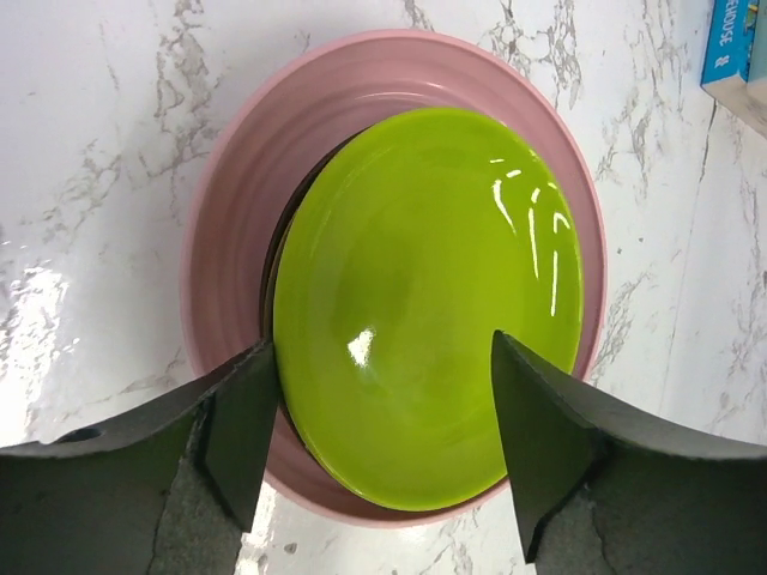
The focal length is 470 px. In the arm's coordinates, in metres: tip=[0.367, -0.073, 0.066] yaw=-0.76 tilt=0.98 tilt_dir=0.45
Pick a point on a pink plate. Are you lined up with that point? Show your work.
Pink plate: pixel (241, 216)
Where the gripper would land if lowered vertically: (368, 344)
Offset right in the image ~ -0.039 m
Offset up in the image ~ 0.043 m
Image right, in the arm's axes = (cos(yaw), sin(yaw)) = (cos(-0.76), sin(-0.76)) = (0.725, -0.689)
Image up, in the arm's axes = (-sin(yaw), cos(yaw)) = (0.689, 0.725)
Move = offset right * image right + offset up * image up = -0.039 * (0.725, -0.689) + 0.043 * (0.689, 0.725) = (0.001, 0.058) m
Goal = tip + move = (0.367, -0.073) + (0.001, 0.058) = (0.368, -0.015) m
Length of the move = sqrt(0.001**2 + 0.058**2) = 0.058 m
Lined up (within 0.02 m)? 0.058 >= 0.02, so no
